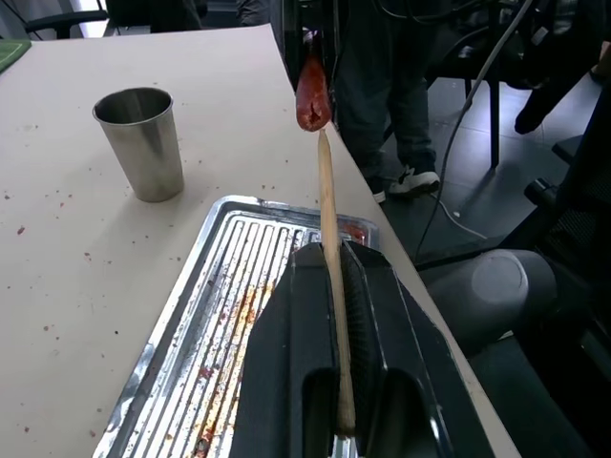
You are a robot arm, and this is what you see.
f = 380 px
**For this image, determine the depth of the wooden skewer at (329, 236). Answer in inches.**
3.9 in.

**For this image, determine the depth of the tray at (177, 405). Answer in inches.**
7.9 in.

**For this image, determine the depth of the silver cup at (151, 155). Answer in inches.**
11.8 in.

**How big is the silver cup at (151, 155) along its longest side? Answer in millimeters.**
93 mm.

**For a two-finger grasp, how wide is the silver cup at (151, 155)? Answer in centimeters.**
5.2 cm.

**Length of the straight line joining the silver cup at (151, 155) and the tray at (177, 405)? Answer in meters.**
0.191 m.

